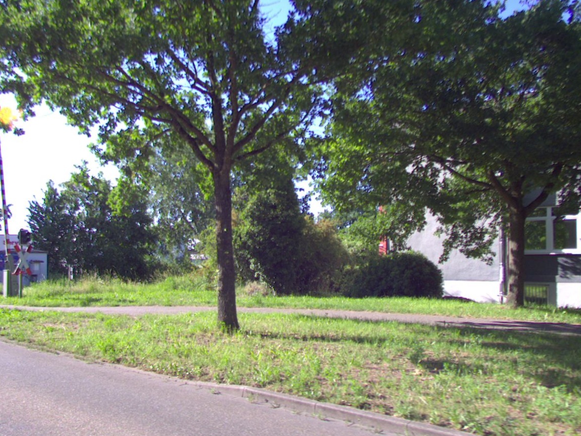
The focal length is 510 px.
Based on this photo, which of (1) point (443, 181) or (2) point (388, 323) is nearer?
(2) point (388, 323)

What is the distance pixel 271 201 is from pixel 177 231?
27.6m

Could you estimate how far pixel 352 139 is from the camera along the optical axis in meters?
14.8

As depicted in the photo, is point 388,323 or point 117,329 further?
point 388,323

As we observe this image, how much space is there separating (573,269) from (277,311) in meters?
14.8

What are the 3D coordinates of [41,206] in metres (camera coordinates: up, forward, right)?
(0.98, 40.68, -20.91)

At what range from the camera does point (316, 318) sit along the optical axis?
12.6m

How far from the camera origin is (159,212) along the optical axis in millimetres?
47829

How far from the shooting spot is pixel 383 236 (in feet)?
66.6

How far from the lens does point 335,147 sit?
1517cm

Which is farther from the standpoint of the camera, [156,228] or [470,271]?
[156,228]

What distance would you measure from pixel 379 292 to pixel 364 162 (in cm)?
814

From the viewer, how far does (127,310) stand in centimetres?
1546

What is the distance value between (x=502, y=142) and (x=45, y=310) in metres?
13.2

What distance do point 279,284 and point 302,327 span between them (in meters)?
11.5

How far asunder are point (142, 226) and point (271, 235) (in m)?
25.2

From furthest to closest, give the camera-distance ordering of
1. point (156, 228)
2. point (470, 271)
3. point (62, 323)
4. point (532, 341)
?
1. point (156, 228)
2. point (470, 271)
3. point (62, 323)
4. point (532, 341)

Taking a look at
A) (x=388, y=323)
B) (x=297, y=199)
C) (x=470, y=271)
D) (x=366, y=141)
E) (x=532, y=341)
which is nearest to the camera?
(x=532, y=341)

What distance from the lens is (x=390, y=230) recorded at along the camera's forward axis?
57.9 ft

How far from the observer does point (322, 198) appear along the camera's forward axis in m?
16.1

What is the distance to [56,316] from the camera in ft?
43.0

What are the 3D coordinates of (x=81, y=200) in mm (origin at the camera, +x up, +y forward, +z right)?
(1473, 42138, -17978)

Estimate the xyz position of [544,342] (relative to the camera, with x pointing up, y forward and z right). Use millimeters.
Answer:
(-2093, 9107, 4315)
